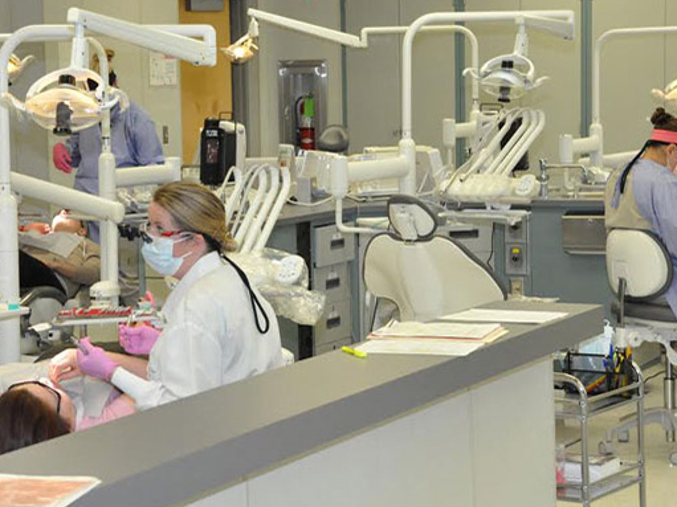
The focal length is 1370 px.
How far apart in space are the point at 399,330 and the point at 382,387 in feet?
2.01

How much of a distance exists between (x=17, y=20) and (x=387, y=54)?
10.8 ft

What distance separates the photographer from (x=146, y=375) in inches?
148

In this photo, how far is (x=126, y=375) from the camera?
10.9 feet

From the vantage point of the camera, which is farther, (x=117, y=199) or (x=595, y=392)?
(x=117, y=199)

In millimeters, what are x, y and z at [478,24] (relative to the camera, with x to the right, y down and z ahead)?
(1103, -1801, 10762)

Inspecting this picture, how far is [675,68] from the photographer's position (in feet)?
33.7

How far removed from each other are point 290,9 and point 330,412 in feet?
29.3

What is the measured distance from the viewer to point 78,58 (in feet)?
12.3

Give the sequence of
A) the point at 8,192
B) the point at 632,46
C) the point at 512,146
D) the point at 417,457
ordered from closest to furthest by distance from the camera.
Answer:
the point at 417,457 → the point at 8,192 → the point at 512,146 → the point at 632,46

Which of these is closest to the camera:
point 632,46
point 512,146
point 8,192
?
point 8,192

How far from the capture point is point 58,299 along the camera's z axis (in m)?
5.83

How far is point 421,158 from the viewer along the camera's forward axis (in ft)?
24.2

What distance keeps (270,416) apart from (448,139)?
5130 millimetres

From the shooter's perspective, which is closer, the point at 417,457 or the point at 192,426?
the point at 192,426

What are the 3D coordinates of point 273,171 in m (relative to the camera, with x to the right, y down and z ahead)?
(-0.27, -0.34, 5.62)

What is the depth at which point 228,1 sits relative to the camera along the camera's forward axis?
1095 centimetres

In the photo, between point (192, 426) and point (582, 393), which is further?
point (582, 393)

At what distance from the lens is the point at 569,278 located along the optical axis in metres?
7.30

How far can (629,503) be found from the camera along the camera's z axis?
501 cm

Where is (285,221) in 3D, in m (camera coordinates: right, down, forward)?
(-0.25, -0.15, 6.43)

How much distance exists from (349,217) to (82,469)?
5.09m

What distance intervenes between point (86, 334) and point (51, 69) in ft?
15.6
